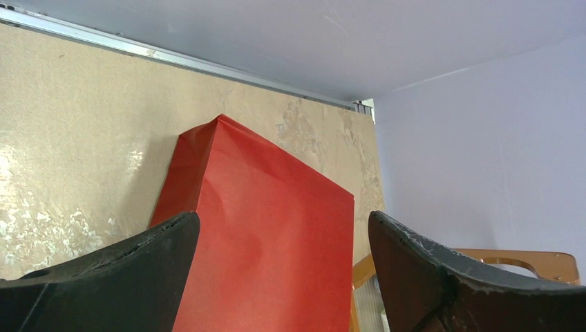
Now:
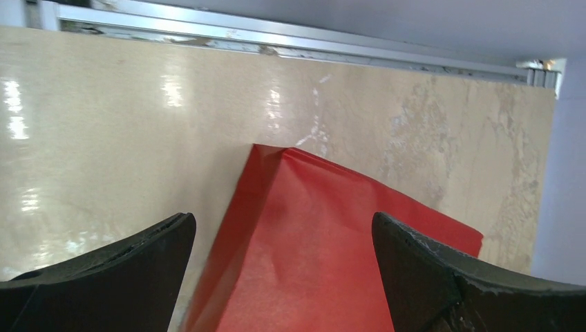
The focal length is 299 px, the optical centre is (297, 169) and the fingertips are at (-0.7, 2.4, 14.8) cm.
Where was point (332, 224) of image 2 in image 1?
[259, 175]
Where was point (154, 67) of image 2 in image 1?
[90, 64]
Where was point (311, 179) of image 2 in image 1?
[240, 140]
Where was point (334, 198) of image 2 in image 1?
[260, 156]
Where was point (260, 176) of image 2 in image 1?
[192, 152]
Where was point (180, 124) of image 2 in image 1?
[116, 114]
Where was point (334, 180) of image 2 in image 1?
[257, 142]
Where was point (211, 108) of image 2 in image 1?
[142, 103]
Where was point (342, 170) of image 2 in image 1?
[262, 138]
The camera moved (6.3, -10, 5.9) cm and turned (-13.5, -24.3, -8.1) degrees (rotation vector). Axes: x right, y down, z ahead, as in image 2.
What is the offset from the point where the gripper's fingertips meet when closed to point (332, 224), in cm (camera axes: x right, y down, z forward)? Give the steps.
In image 1: (259, 175)
Lens distortion: small
Corrected for the turn = (259, 175) rotated by (13.5, 24.3, 8.1) degrees = (394, 105)
Parallax in y = 105 - 224 = -119 px
Pixels from centre = 105 - 169 = -64 px
Depth = (focal length * move down - pixels from centre * move ahead) / parallax = (299 * (-10) - (-64) * 5.9) / (-119) = (-2990 - (-377.6)) / (-119) = -2612.4 / (-119) = 22.0 cm
Right of the camera = (x - centre x) * depth / focal length = (332 - 297) * 22.0 / 299 = 2.6 cm
Down from the camera = (y - centre y) * depth / focal length = (224 - 169) * 22.0 / 299 = 4.0 cm
Offset = (right, down, depth) - fingertips = (2.6, 4.0, 22.0) - (-0.7, 2.4, 14.8) = (3.3, 1.6, 7.2) cm
Would the fingertips close on that exact spot? no
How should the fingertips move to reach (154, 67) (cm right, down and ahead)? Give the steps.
In image 1: (90, 64)
Lens distortion: small
Corrected for the turn = (90, 64) rotated by (13.5, 24.3, 8.1) degrees = (249, -17)
Parallax in x = 249 - 154 = 95 px
Pixels from centre = 249 - 297 = -48 px
Depth = (focal length * move right - pixels from centre * move ahead) / parallax = (299 * 6.3 - (-48) * 5.9) / 95 = (1883.7 - (-283.2)) / 95 = 2166.9 / 95 = 22.8 cm
Right of the camera: about -11.0 cm
Down from the camera: about -7.8 cm
Offset = (right, down, depth) - fingertips = (-11.0, -7.8, 22.8) - (-0.7, 2.4, 14.8) = (-10.3, -10.2, 8.0) cm
Would the fingertips close on that exact spot? no
